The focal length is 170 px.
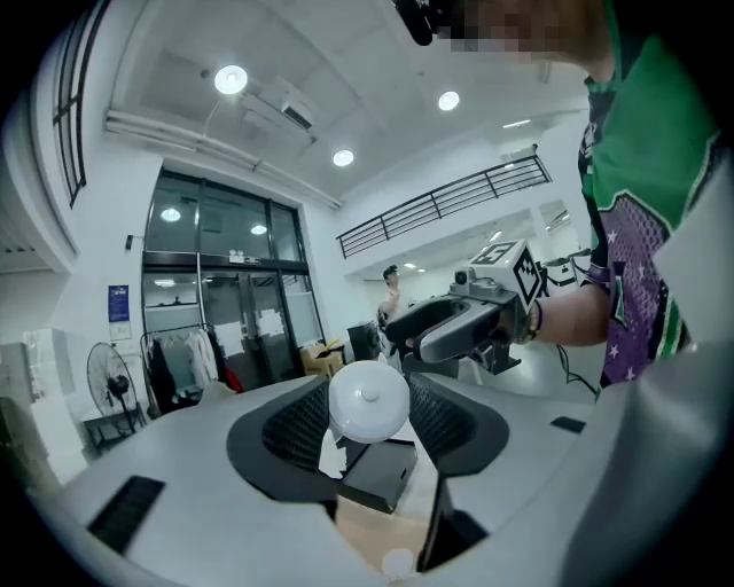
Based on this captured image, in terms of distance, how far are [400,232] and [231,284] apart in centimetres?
438.2

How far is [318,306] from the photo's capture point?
14.793 feet

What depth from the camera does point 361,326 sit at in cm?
428.0

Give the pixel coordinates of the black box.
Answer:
(381, 470)

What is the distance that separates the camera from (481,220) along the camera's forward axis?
12.533ft

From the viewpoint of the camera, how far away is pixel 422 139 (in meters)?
4.057

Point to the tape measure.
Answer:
(369, 401)

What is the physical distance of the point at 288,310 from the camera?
3764mm

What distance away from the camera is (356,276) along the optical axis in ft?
20.289

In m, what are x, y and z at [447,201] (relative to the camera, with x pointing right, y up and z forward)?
(2.186, 2.488, 4.163)

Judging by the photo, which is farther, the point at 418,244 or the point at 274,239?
the point at 418,244

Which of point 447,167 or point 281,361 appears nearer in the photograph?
point 281,361

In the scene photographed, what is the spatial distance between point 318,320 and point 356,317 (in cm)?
137.2

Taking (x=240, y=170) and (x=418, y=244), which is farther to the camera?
(x=418, y=244)

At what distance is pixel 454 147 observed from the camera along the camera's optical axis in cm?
389.4

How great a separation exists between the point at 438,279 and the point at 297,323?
20.237 feet

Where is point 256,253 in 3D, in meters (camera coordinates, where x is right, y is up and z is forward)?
(-2.504, 0.872, 3.489)

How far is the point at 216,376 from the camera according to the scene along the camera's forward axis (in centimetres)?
171.2

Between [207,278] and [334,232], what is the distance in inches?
162.16
